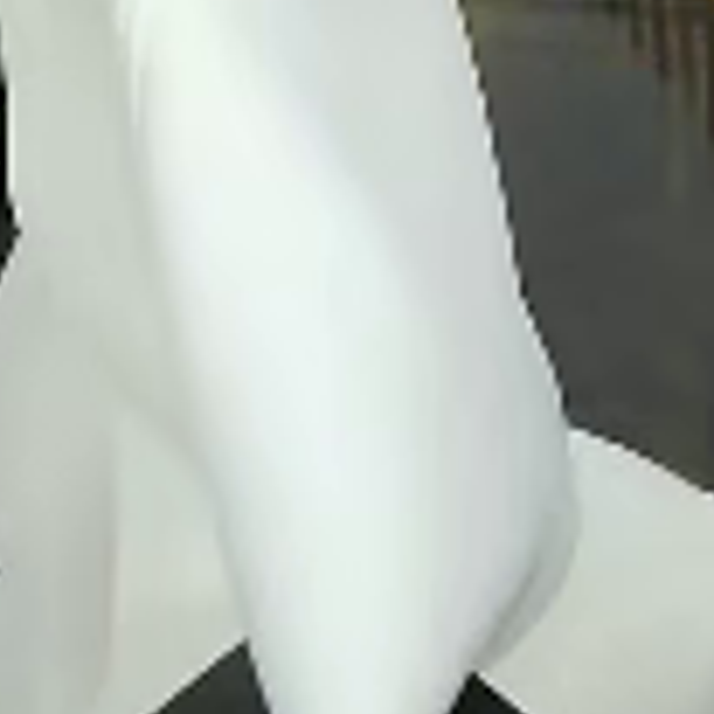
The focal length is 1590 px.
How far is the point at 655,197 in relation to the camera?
715mm

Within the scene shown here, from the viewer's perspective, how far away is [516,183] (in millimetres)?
752

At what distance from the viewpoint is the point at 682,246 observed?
0.683 metres

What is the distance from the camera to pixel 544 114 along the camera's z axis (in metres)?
0.791

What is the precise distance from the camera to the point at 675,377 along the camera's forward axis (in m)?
0.615

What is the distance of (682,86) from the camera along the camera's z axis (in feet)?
2.578

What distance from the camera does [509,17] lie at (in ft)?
2.876
